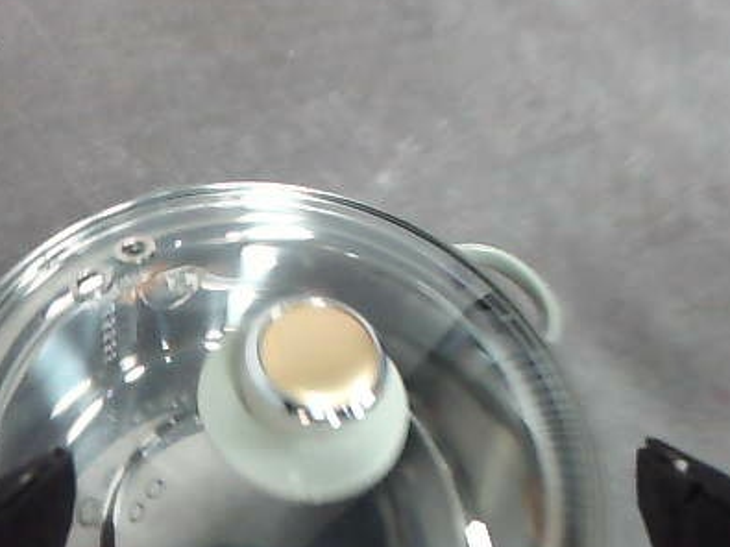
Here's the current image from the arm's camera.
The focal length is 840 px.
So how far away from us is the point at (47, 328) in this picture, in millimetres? 319 mm
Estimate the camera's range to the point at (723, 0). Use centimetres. 85.6 cm
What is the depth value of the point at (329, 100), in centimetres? 63.2 cm
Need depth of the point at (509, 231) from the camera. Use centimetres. 58.7 cm
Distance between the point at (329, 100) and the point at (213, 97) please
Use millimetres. 87 mm
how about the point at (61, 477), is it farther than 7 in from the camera no
